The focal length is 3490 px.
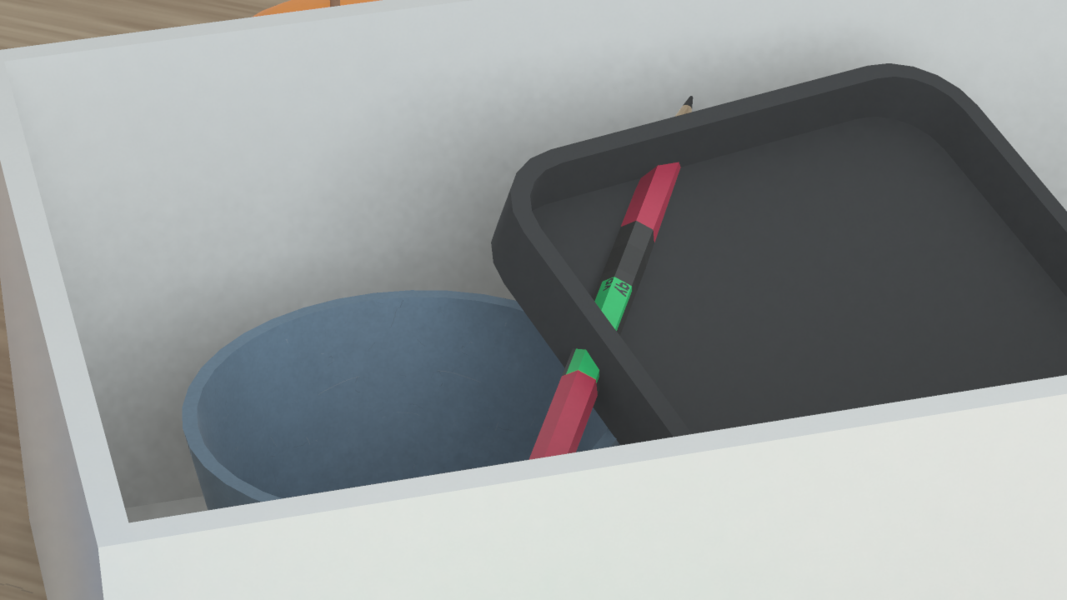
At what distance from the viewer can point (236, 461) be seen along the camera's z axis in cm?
71.9

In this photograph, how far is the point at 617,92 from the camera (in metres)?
0.79

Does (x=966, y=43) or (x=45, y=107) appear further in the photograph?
(x=966, y=43)

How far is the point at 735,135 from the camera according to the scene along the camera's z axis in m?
0.74

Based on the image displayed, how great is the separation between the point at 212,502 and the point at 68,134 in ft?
0.37

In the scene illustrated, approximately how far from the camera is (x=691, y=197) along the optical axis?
0.73m

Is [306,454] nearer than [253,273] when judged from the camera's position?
Yes

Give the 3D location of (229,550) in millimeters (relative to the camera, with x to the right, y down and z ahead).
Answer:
(-51, 42, 589)

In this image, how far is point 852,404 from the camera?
0.70m

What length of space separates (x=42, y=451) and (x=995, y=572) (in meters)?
0.20

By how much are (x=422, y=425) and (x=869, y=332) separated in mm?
98

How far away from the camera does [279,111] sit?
2.526 ft

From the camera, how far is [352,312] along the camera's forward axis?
0.73 m

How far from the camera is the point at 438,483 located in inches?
23.49

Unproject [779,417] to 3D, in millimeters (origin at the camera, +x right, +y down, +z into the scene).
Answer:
(49, 24, 696)

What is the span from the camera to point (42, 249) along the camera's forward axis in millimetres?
674

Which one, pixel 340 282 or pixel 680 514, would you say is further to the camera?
pixel 340 282

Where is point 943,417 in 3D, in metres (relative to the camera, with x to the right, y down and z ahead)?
(0.072, 0.021, 0.612)

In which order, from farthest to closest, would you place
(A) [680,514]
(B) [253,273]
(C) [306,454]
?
(B) [253,273] → (C) [306,454] → (A) [680,514]

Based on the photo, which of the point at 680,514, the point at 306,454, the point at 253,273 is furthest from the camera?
the point at 253,273

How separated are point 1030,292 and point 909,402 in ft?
0.43

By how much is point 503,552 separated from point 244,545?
0.150 feet

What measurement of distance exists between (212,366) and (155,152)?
7.3 cm
